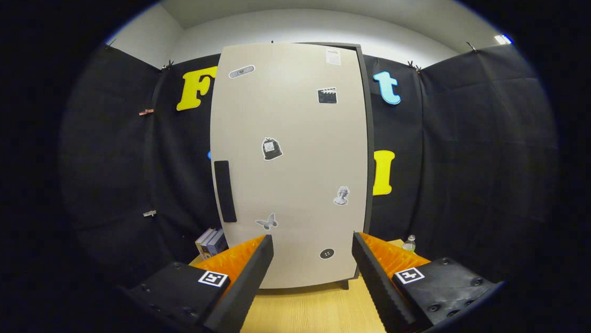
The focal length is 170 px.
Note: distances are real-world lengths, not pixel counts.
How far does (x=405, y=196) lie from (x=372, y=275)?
115.2cm

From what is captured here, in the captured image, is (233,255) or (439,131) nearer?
(233,255)

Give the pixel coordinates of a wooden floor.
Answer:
(306, 312)

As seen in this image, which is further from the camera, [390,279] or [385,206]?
[385,206]

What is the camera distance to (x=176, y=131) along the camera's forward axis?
865 mm

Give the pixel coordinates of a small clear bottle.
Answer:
[410,244]

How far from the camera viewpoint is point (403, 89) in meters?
0.907

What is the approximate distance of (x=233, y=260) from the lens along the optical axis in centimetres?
10.0

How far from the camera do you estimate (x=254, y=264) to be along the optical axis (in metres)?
0.100

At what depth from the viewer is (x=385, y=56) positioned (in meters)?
0.905

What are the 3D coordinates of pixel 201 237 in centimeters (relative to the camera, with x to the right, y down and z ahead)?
(-35.9, 30.2, 53.2)

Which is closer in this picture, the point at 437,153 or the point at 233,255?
the point at 233,255

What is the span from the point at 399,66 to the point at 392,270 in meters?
1.400

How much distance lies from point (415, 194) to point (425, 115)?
0.633 meters

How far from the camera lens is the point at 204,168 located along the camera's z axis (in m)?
0.900

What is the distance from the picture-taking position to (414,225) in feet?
3.192

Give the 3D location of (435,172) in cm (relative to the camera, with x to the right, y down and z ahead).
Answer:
(89.9, 4.5, 85.0)

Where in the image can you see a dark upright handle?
(224, 191)

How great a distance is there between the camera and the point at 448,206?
738 mm

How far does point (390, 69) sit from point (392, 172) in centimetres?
84.5
